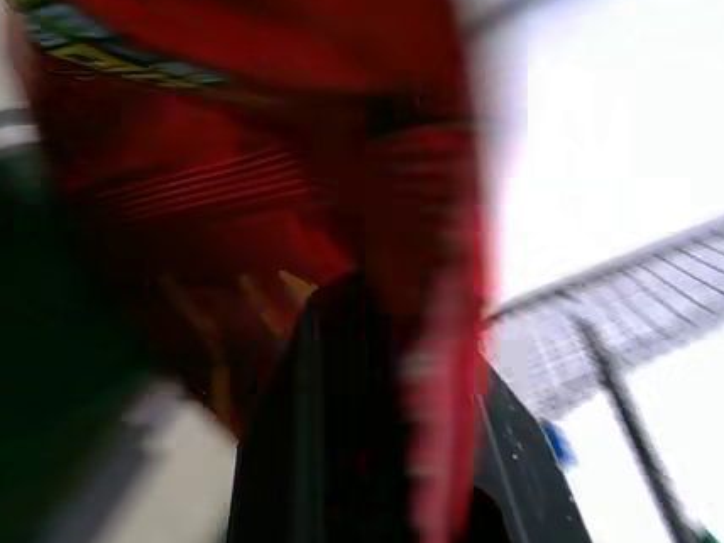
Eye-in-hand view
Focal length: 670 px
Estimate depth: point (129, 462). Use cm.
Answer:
Approx. 15.5 cm
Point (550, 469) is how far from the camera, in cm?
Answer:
Approx. 7.1 cm
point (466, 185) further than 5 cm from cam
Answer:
Yes
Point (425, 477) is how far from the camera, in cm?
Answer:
Approx. 7.2 cm
